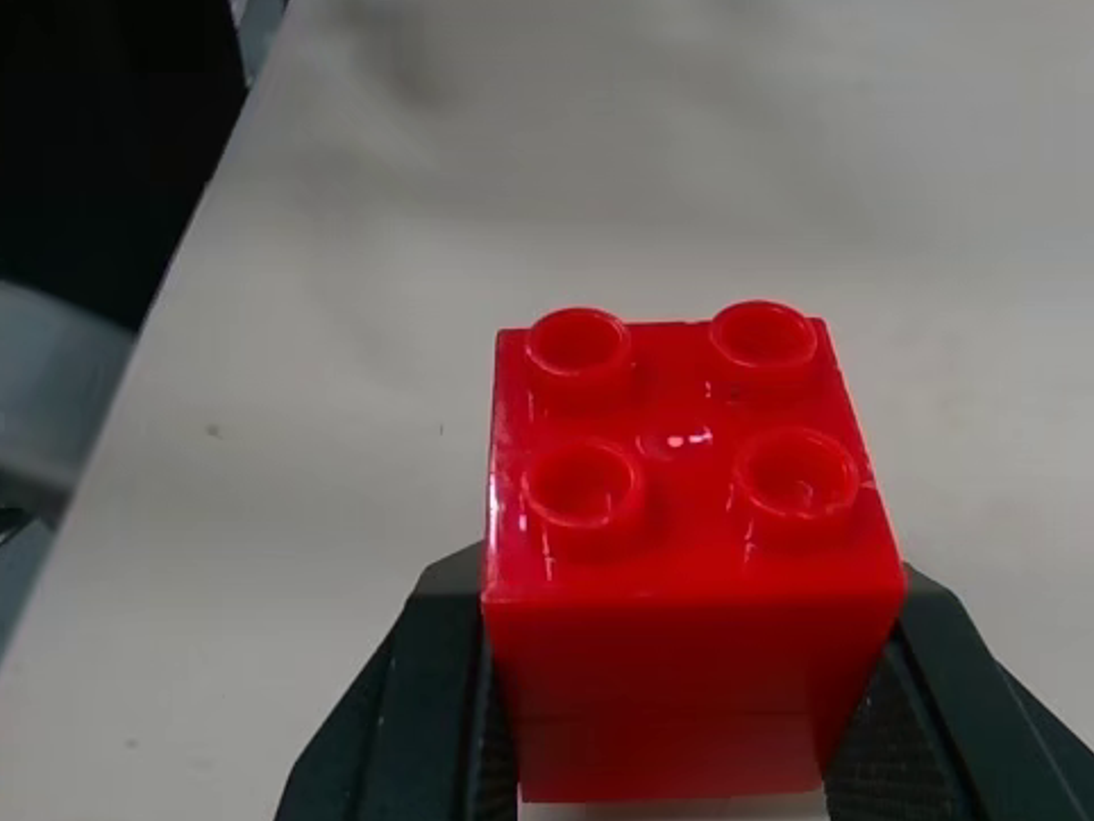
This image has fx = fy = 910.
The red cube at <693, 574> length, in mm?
46 millimetres

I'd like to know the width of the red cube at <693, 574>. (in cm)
3.2 centimetres

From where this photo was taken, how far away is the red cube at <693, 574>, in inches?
2.7 inches

